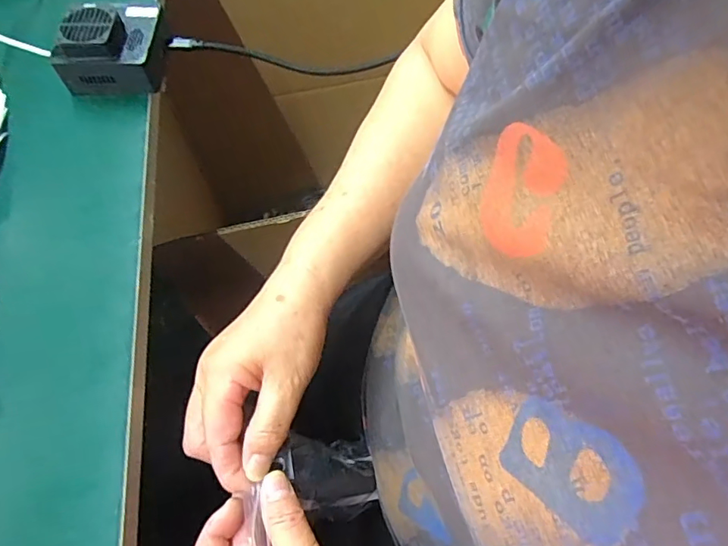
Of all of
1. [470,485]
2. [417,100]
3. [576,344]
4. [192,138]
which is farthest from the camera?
[192,138]

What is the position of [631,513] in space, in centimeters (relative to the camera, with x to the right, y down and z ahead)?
(8.1, 7.3, 14.9)

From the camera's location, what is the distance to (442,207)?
0.213 m

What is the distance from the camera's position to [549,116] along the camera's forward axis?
0.546 feet

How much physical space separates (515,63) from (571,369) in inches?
4.44

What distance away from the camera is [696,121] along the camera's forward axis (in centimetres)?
13.4

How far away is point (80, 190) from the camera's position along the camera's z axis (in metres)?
0.371

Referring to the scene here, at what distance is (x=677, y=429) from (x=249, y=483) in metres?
0.242

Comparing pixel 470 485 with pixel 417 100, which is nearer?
pixel 470 485

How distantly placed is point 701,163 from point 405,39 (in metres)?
0.670

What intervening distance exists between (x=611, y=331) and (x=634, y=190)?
4.4cm

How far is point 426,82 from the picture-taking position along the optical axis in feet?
1.172

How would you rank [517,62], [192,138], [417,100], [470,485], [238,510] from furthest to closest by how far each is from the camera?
1. [192,138]
2. [417,100]
3. [238,510]
4. [470,485]
5. [517,62]

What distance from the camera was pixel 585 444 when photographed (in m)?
0.161

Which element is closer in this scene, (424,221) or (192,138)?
(424,221)

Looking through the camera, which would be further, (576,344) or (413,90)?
(413,90)

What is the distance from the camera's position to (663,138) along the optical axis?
0.143 m

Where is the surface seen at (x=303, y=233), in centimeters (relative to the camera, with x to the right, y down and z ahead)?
(-4.2, -2.7, 34.0)

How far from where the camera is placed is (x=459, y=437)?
0.690 feet

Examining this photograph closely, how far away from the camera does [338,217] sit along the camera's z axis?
33.4 centimetres

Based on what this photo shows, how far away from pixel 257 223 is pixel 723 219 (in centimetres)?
40.1

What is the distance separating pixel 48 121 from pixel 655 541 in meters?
0.478

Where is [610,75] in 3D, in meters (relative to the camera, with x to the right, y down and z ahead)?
(0.076, -0.061, 0.153)
